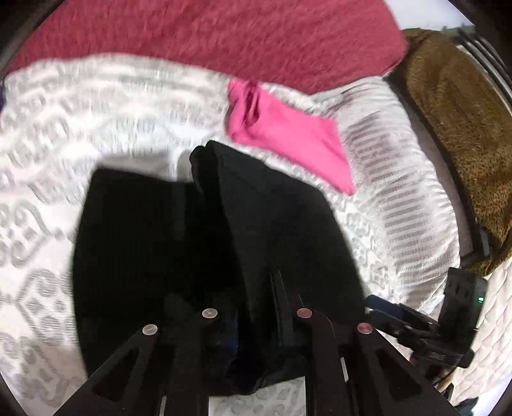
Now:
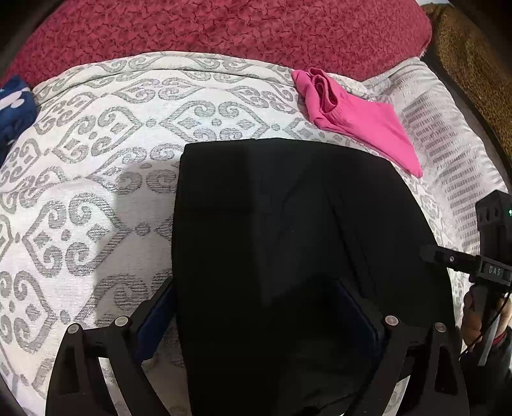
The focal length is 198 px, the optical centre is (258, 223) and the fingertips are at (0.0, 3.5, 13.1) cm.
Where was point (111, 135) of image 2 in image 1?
[49, 145]
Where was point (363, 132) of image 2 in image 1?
[285, 148]
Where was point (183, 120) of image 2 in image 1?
[104, 133]
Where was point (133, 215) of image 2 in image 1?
[55, 222]
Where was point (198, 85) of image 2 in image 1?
[129, 96]
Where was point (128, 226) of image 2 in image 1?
[50, 231]
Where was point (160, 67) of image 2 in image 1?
[103, 73]
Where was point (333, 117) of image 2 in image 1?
[253, 132]
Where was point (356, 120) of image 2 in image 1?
[280, 135]
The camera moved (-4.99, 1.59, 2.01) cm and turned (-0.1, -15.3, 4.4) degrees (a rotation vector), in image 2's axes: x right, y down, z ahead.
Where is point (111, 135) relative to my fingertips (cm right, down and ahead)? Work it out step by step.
Match in image 1: (49, 145)
Lens distortion: too large to triangulate
Depth by eye: about 12.7 cm
Right of the camera: about -13.1 cm
Down from the camera: about -7.8 cm
Offset = (right, down, depth) - fingertips = (-13.1, -7.8, 12.7) - (0.0, 3.5, 13.1) = (-13.1, -11.3, -0.4) cm
Between the fingers? no
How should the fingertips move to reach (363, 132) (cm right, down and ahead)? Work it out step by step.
Match in image 1: (285, 148)
Lens distortion: too large to triangulate
Depth by eye: about 24.8 cm
Right of the camera: about 16.0 cm
Down from the camera: about -13.8 cm
Offset = (right, down, depth) - fingertips = (16.0, -13.8, 24.8) - (0.0, 3.5, 13.1) = (16.0, -17.3, 11.7) cm
Between the fingers? no
